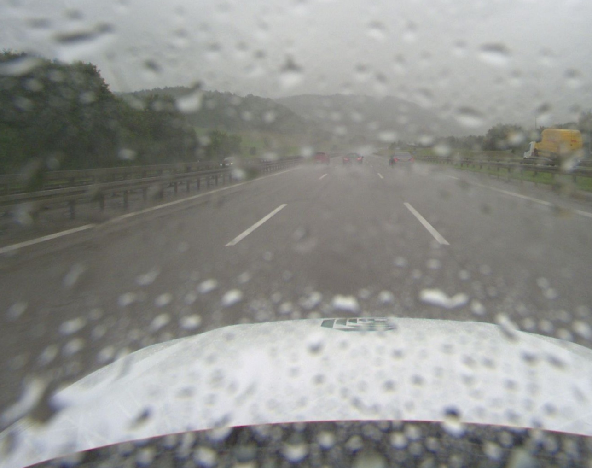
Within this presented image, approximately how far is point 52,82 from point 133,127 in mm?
19663

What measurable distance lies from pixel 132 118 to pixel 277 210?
5764 cm

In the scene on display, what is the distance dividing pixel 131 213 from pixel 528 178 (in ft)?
56.4

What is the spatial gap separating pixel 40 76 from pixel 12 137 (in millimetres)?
6935

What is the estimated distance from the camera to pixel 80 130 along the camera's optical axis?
155 ft

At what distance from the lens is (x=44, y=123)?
45.4m

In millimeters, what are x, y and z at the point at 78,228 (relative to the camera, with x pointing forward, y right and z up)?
(10075, -4427, 217)

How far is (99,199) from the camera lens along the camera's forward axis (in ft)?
45.2

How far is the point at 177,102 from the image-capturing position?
244ft

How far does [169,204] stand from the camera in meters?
14.2

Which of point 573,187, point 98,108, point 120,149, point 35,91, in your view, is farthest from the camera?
point 120,149

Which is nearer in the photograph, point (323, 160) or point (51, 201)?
point (51, 201)

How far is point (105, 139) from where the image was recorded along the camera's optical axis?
53.6 meters

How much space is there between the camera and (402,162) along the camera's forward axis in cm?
3529

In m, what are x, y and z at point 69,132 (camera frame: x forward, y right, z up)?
(47.05, -22.45, 10.46)

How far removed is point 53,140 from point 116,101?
9.01 metres

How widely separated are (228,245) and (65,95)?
47.3m

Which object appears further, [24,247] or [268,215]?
[268,215]

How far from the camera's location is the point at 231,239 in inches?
323

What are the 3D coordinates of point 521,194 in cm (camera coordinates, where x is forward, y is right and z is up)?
(1398, 751, 126)

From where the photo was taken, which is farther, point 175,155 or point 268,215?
point 175,155

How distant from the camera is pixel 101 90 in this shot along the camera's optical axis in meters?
52.9

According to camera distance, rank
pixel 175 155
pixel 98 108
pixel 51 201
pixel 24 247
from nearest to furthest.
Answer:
pixel 24 247, pixel 51 201, pixel 98 108, pixel 175 155
